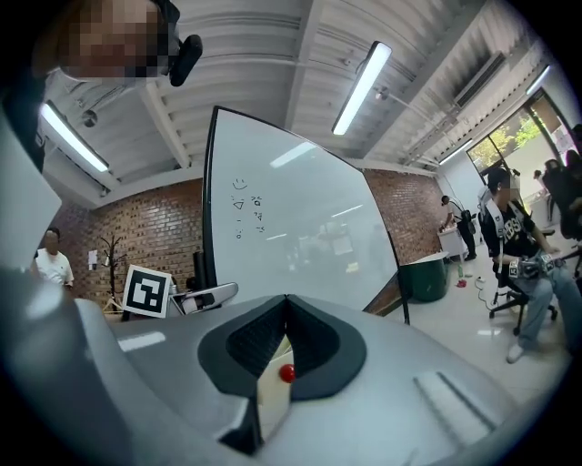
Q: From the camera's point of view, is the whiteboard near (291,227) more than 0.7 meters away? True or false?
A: False.
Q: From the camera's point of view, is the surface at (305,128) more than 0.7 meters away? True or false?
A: True.
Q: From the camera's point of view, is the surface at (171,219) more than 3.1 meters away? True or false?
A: False.
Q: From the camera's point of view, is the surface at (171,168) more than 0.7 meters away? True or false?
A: True.
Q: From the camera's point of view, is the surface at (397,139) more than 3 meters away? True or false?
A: False.
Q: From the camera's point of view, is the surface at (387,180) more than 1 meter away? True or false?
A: True.
